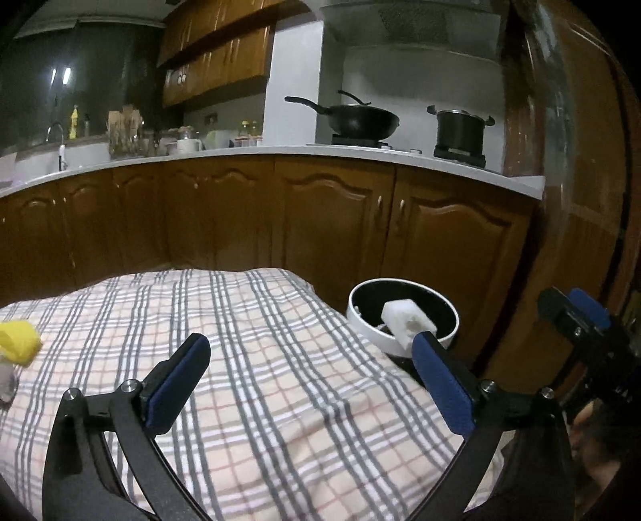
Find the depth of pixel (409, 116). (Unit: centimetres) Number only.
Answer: 102.2
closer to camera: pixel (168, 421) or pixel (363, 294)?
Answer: pixel (168, 421)
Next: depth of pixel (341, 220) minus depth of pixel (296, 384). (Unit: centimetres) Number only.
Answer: 55.1
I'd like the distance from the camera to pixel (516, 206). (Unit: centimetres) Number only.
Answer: 51.0
